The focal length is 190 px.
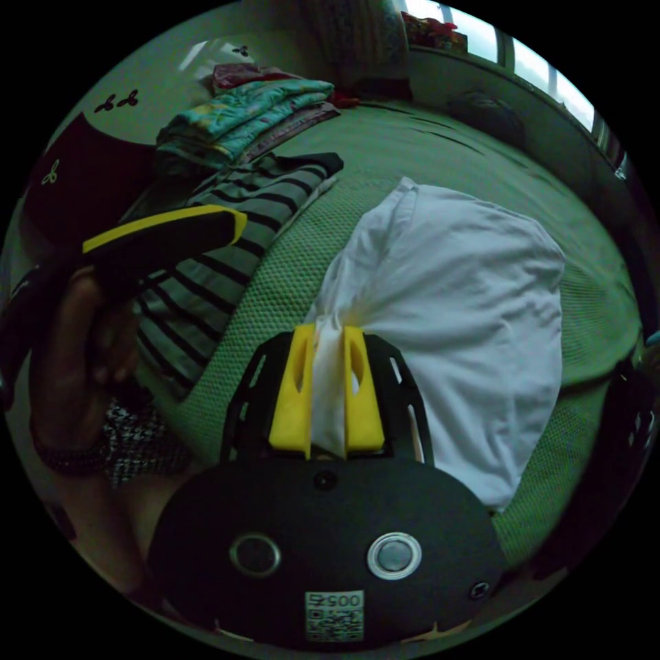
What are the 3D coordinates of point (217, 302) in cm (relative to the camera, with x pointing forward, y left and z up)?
(18.3, 12.2, 3.5)

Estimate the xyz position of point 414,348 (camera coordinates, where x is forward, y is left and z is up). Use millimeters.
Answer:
(156, -71, -11)

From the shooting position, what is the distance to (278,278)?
191 millimetres

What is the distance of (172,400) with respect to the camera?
0.182 m

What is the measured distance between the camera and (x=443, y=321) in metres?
0.158

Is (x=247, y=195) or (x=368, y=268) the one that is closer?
(x=368, y=268)

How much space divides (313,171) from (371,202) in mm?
87

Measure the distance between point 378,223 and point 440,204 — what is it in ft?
0.273

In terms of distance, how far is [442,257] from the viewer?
15.5cm

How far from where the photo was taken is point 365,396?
0.075 m

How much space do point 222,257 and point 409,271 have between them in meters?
0.193

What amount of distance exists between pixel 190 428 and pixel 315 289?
212 millimetres

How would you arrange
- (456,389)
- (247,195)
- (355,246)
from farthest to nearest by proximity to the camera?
(247,195) → (355,246) → (456,389)

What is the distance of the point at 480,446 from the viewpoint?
12.6 cm

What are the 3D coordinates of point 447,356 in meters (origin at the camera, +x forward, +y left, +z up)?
(0.151, -0.101, -0.018)

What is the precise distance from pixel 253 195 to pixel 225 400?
0.249 metres

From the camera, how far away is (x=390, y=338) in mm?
160

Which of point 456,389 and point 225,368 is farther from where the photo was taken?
point 225,368

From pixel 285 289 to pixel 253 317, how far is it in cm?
4.4

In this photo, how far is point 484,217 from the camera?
157 mm

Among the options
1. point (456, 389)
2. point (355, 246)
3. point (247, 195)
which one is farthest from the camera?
point (247, 195)

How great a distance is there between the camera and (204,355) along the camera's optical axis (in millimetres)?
184

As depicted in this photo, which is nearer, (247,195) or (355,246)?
(355,246)
